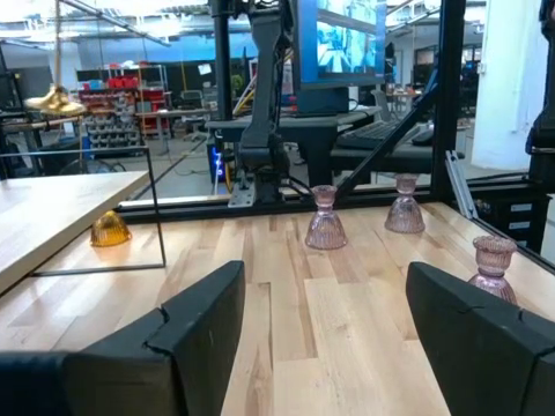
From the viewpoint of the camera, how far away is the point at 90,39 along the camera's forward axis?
3.758 meters

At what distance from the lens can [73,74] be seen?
3818 millimetres

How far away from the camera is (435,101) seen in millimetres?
709

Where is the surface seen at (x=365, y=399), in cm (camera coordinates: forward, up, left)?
(29.4, -15.3, -7.1)

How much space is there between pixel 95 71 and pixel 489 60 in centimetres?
358.7

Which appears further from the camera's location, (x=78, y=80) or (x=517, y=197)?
(x=78, y=80)

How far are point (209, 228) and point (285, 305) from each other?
0.860 feet

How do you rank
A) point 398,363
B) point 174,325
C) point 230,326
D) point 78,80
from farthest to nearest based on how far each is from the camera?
point 78,80 > point 398,363 > point 230,326 > point 174,325

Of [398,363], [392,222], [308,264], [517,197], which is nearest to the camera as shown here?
[398,363]

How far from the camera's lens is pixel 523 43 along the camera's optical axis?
103.72 inches

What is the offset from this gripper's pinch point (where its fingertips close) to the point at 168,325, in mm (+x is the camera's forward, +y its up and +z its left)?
(-41, -1, 34)

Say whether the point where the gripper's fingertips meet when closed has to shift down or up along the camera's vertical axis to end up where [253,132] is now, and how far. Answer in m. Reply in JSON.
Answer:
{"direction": "up", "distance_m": 0.163}

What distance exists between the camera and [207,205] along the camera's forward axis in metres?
0.719

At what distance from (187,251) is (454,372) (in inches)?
20.09

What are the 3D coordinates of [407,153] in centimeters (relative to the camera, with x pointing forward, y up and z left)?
(80.1, 11.9, -28.2)

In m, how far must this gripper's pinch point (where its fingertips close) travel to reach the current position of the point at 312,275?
0.378

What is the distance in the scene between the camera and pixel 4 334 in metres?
0.404

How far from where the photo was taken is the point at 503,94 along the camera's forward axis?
2.799 metres

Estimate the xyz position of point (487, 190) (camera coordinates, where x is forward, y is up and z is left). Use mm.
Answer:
(713, 35, -411)

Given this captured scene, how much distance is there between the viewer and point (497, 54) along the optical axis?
2.755m

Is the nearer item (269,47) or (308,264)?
(308,264)

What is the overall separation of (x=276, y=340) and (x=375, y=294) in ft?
0.440

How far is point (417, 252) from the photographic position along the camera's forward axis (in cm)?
52.5

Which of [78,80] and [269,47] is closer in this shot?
[269,47]

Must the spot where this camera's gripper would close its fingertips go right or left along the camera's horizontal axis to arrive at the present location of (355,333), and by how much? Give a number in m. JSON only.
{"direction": "right", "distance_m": 0.063}

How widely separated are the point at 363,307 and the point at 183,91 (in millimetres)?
3915

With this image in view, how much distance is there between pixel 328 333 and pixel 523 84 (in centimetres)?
311.4
